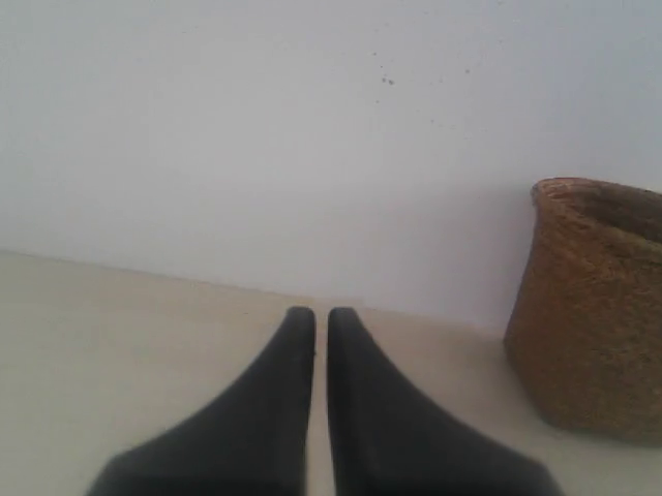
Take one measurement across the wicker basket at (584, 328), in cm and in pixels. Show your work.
Physical size ≈ 30.4 cm
Opposite edges: (583, 179), (583, 429)
Size in pixels = 429 - 179 = 250 px
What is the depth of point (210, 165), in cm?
67.7
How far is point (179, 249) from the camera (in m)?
0.718
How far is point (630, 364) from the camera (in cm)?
49.6
